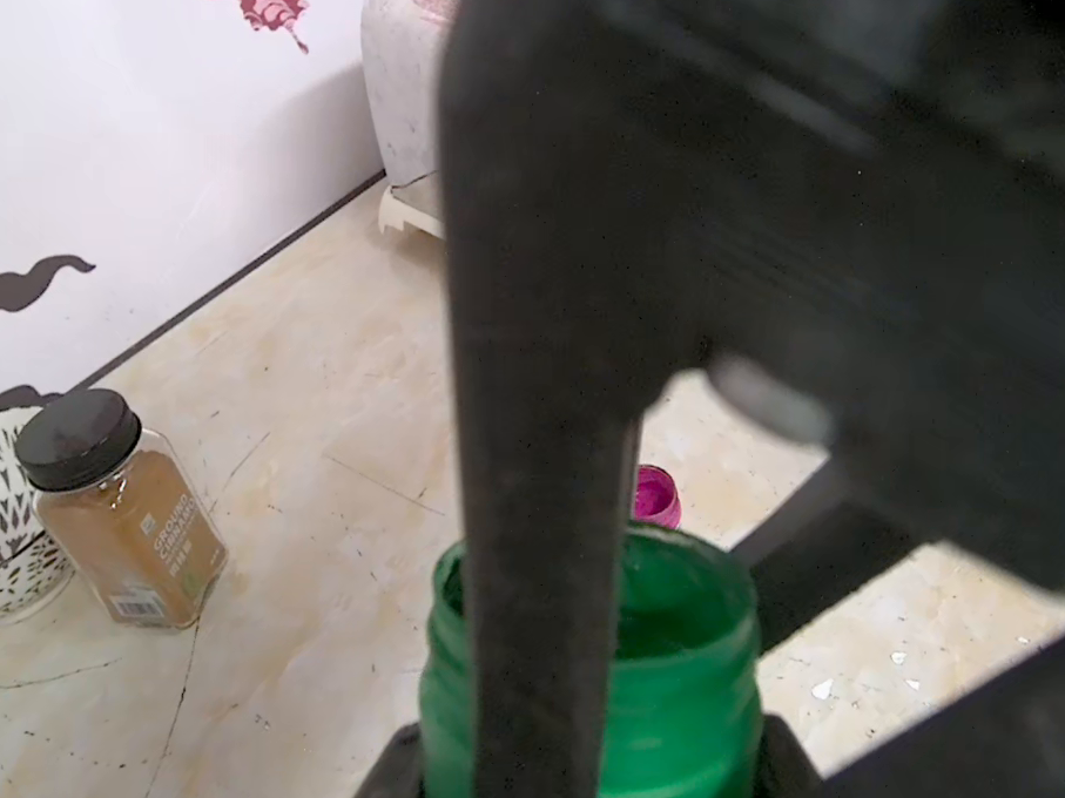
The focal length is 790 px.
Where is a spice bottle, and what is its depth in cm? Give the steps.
Location: (120, 512)
Endpoints: (47, 405), (200, 610)
Size in pixels = √((200 − 47)² + (610 − 405)²) = 256 px
True size ≈ 11.1 cm
Depth = focal length × true size ÷ size in pixels = 790 × 11.1 ÷ 256 = 34.3 cm
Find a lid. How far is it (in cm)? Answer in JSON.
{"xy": [73, 444], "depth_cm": 31.7}
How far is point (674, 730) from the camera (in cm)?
7.0
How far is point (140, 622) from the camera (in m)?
0.366
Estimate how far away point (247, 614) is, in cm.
37.2
